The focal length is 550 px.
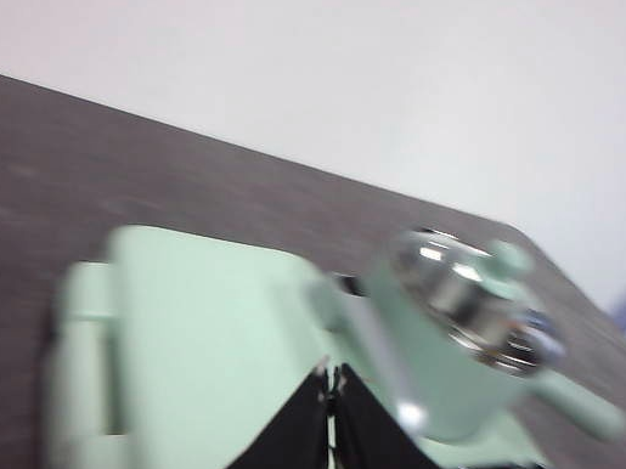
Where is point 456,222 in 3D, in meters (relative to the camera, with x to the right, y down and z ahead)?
(0.260, -0.021, 0.994)

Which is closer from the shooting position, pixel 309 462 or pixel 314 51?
pixel 309 462

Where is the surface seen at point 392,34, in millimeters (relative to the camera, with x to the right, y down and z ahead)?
(113, -286, 797)

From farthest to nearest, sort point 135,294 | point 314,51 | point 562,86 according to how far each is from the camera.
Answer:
point 562,86
point 314,51
point 135,294

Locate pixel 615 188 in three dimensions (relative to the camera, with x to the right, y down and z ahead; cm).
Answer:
(65.1, -9.8, 117.7)

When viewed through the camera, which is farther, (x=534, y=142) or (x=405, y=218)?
(x=534, y=142)

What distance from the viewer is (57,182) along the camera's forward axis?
53.6 centimetres

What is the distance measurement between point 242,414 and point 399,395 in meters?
0.09

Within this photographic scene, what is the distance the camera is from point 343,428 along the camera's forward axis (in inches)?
3.81

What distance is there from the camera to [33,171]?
0.53 metres

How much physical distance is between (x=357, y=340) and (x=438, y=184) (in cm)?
70.8

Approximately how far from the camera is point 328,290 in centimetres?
37.9

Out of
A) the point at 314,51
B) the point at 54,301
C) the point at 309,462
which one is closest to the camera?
the point at 309,462

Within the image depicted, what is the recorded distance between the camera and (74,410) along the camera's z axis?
0.28m

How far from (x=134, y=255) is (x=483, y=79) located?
0.72 m

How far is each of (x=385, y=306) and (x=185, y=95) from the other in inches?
18.94

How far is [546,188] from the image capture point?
1.10 meters

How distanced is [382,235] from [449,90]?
0.907ft

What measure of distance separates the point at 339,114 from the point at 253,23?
195 millimetres

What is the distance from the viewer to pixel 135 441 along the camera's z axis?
0.26m

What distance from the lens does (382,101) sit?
86.1 centimetres

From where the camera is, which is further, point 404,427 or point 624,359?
point 624,359

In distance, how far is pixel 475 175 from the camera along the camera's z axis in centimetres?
102.2
